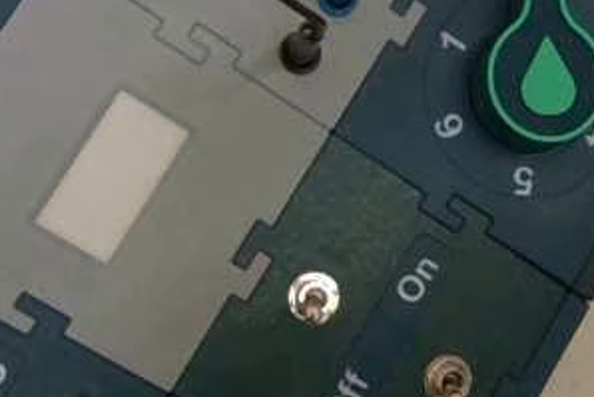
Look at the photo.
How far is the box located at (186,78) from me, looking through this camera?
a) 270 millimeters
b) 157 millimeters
a) 270 millimeters
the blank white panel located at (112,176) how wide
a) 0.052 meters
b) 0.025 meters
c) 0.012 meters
b) 0.025 meters
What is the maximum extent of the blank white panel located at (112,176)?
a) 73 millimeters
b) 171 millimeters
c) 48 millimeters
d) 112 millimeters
c) 48 millimeters
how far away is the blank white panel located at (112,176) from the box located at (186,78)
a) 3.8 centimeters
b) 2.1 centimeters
a) 3.8 centimeters
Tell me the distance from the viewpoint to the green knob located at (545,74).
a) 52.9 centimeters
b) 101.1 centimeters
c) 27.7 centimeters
c) 27.7 centimeters
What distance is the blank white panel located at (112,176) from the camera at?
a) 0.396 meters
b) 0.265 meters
b) 0.265 meters
